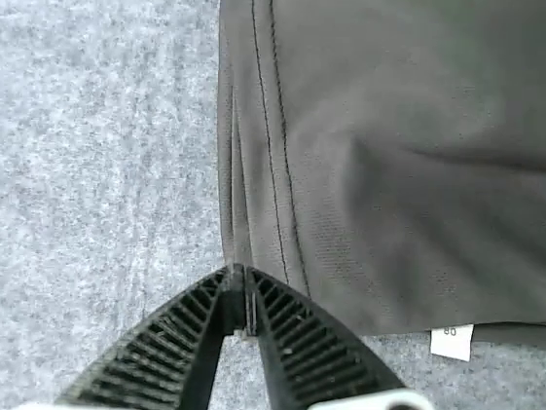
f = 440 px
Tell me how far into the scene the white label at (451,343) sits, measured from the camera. The white label at (451,343) sits about 172 mm away.
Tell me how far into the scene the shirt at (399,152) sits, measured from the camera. The shirt at (399,152) sits about 155 mm away.
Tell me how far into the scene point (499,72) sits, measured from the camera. Point (499,72) sits about 155 mm away.
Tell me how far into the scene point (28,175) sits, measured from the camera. Point (28,175) sits about 182 mm away.
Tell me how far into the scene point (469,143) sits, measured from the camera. Point (469,143) sits about 158 mm away.
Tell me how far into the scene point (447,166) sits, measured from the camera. Point (447,166) sits about 161 mm away.
